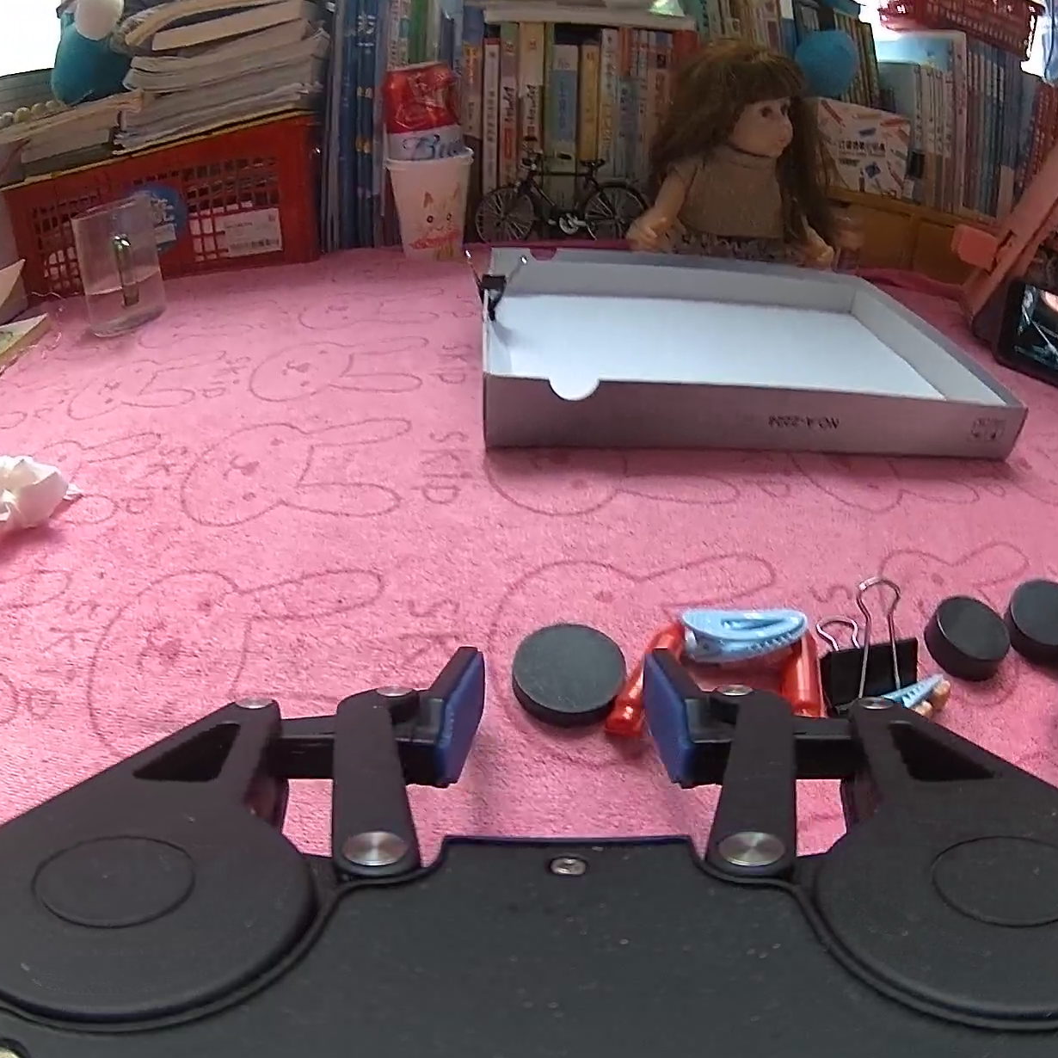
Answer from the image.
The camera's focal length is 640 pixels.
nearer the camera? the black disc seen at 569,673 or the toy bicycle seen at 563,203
Closer: the black disc
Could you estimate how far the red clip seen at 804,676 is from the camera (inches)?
It's about 7.0 in away.
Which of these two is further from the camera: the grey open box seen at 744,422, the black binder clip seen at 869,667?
The grey open box is further.
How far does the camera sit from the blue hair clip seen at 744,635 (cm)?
Approximately 18.6 cm.
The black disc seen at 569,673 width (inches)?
I'd estimate 1.3 in.
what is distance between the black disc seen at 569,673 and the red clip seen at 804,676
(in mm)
Roughly 70 mm in a straight line.
